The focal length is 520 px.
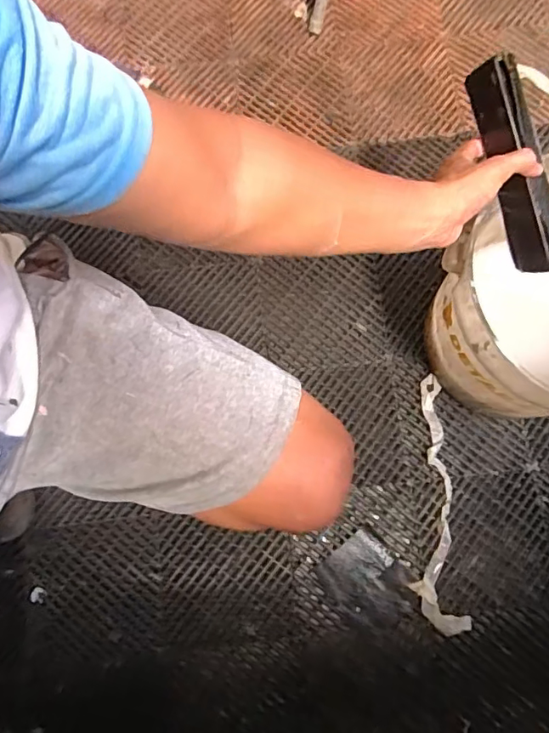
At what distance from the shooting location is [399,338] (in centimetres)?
88.1

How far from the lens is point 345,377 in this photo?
86.6 cm

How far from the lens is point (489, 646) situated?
2.586 ft

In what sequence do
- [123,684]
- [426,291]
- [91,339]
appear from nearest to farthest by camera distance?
[91,339]
[123,684]
[426,291]

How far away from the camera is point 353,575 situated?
80.1 centimetres

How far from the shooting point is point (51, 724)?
0.758 m

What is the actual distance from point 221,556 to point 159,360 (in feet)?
1.440

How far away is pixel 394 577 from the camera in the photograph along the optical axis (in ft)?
2.619

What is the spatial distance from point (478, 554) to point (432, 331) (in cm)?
35.5

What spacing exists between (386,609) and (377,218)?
606 millimetres

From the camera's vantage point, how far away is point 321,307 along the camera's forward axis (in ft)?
2.915

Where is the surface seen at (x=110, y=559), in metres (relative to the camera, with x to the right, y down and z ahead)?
(-0.252, 0.296, 0.805)

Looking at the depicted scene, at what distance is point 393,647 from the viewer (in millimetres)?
787

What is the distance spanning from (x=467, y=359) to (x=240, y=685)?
574 mm

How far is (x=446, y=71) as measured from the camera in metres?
0.973

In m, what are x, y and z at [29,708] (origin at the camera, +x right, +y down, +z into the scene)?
(-0.357, 0.499, 0.762)

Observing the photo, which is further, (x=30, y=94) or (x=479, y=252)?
(x=479, y=252)

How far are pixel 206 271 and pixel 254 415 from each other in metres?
0.466

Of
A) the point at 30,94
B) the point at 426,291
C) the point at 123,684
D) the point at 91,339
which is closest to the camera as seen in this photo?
the point at 30,94

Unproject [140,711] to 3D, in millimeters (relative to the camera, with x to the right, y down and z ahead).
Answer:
(-196, 504, 764)

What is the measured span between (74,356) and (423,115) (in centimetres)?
79.4

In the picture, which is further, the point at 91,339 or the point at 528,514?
the point at 528,514
